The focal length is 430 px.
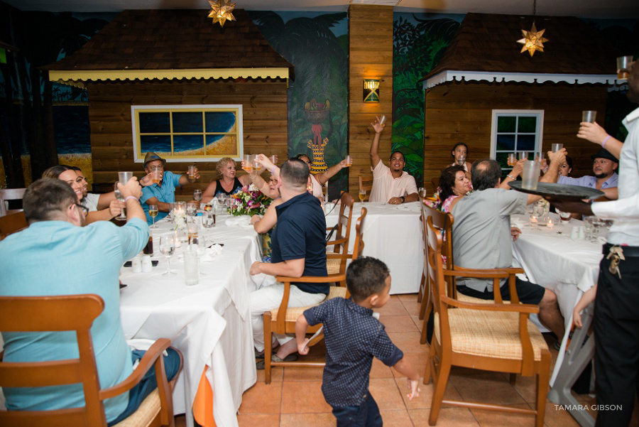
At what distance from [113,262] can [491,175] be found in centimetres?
247

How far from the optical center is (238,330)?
8.27 ft

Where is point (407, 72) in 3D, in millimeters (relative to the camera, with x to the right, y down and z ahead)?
(1487, -2366, 7164)

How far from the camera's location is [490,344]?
2256 mm

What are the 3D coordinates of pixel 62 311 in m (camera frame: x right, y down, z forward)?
(-0.79, 0.30, 1.31)

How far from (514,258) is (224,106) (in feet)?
16.8

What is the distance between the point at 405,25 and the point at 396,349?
21.8 ft

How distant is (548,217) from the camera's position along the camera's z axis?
390cm

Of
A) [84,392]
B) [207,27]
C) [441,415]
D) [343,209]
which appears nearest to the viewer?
[84,392]

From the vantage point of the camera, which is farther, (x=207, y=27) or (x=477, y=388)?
(x=207, y=27)

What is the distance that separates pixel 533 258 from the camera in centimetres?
314

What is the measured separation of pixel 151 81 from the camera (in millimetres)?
6621

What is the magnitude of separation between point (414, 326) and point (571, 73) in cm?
491

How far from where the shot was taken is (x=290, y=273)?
2.58m

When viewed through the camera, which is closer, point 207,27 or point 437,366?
point 437,366

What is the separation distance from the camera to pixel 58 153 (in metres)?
7.04

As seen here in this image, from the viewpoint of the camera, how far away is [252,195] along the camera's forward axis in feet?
13.2

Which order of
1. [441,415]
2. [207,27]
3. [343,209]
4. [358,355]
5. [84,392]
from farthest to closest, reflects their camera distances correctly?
[207,27], [343,209], [441,415], [358,355], [84,392]

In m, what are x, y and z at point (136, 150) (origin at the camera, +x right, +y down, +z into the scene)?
(-2.97, -1.01, 6.91)

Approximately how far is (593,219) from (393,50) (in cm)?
500

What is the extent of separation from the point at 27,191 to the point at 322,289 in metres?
1.80

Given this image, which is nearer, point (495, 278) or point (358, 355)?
point (358, 355)

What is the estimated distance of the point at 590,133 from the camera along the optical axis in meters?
2.25
